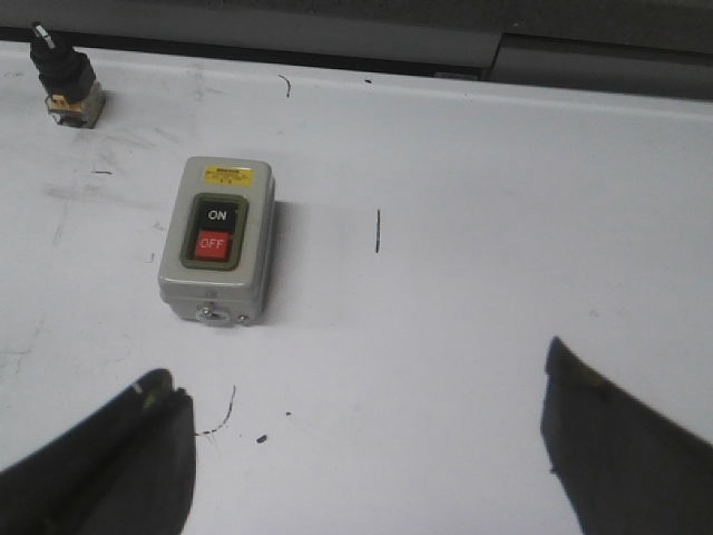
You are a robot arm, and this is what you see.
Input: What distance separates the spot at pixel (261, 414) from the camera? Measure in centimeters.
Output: 32.4cm
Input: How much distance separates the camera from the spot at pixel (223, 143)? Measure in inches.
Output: 16.9in
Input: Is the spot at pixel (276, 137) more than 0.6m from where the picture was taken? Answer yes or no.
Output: no
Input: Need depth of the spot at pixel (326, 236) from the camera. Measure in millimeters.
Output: 391mm
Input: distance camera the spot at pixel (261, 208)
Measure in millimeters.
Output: 338mm
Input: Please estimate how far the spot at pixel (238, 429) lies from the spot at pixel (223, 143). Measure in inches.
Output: 8.7in
